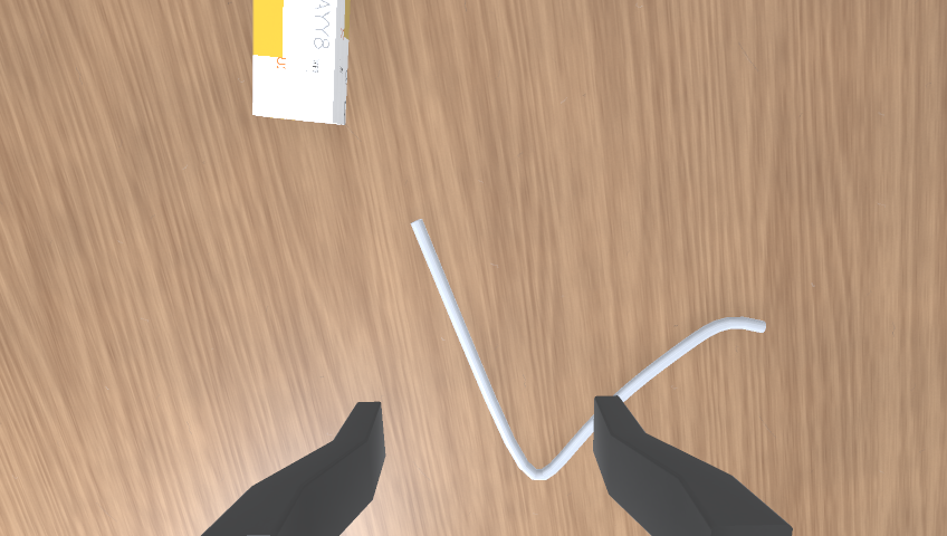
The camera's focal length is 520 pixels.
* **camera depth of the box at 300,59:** 22.8 centimetres.
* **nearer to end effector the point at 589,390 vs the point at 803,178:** The point at 589,390.
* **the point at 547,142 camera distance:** 25.4 centimetres.
